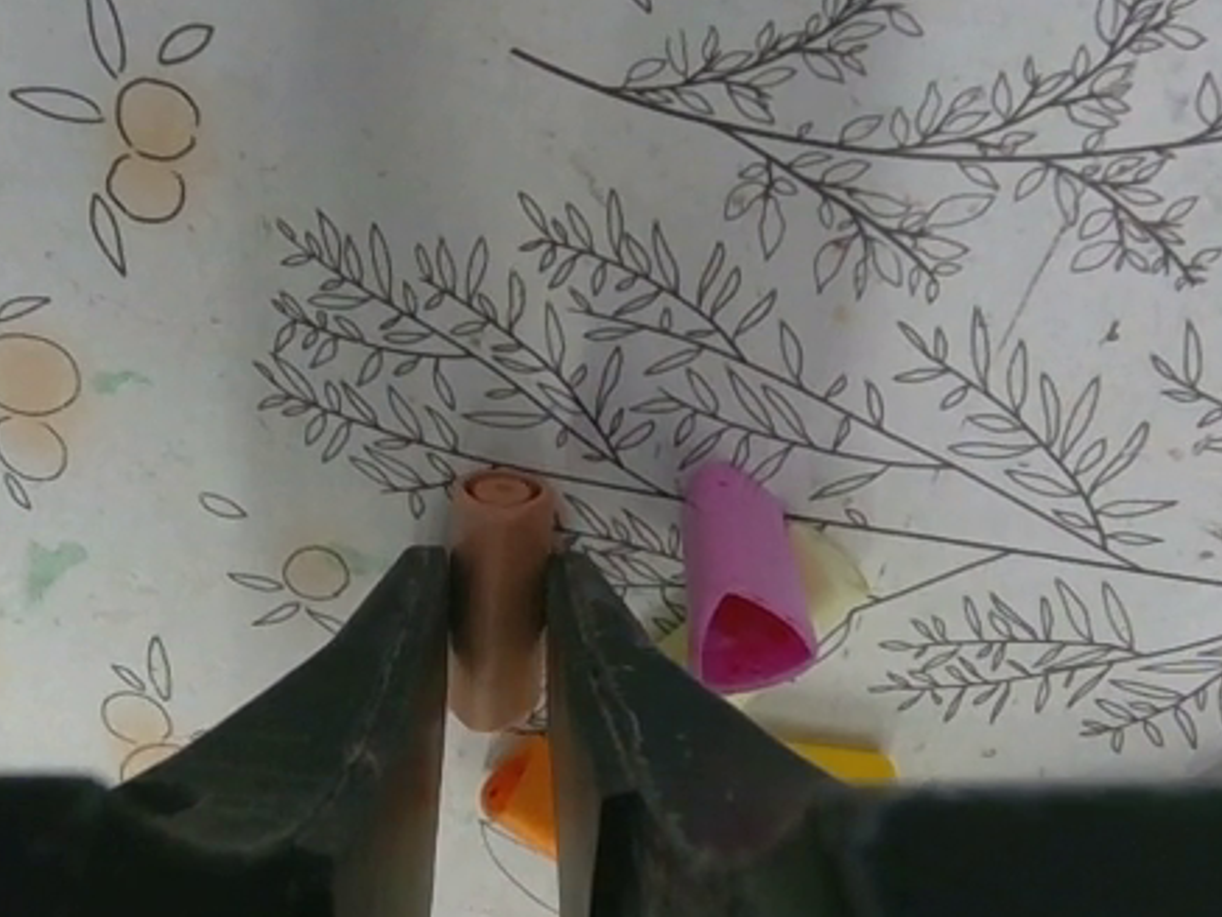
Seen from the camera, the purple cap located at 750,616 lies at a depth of 5 in.
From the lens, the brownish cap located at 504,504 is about 6 in away.
